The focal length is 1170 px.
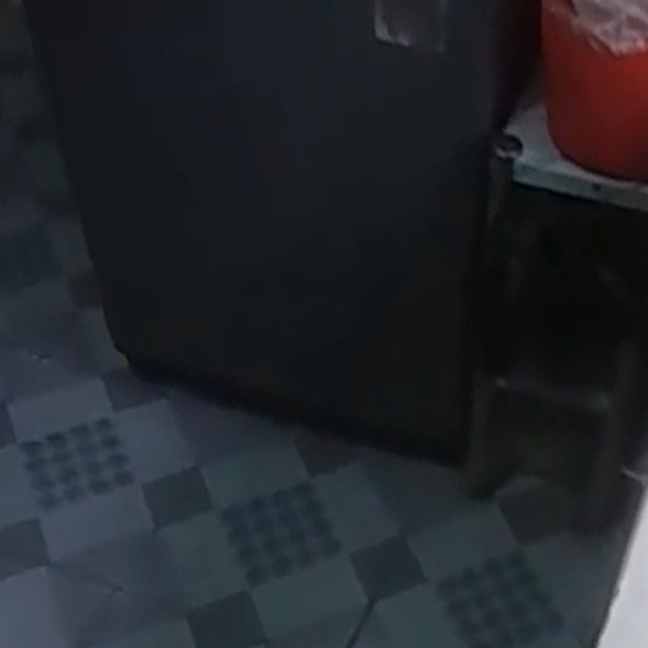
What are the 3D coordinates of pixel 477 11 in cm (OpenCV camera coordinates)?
(15.3, -30.9, 117.2)

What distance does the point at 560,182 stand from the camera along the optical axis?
1097 millimetres

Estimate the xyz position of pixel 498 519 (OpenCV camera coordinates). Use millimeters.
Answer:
(216, 243, 1430)

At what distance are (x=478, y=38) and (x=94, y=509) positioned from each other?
724mm

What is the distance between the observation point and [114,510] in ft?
4.781

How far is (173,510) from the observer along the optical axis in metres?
1.472

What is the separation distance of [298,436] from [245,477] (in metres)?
0.099

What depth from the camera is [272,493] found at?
148.0cm

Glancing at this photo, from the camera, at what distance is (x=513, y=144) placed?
113.0 cm

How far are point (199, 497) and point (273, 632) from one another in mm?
213

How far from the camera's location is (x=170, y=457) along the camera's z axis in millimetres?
1518

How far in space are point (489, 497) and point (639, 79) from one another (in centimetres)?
63.3

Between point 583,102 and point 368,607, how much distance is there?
64.1 centimetres

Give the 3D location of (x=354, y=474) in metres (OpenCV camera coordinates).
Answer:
(0.040, 0.195, 1.519)

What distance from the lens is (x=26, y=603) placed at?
137.2 cm

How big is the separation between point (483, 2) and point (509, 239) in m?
0.234

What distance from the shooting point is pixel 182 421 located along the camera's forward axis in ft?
5.090

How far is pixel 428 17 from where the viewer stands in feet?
3.908
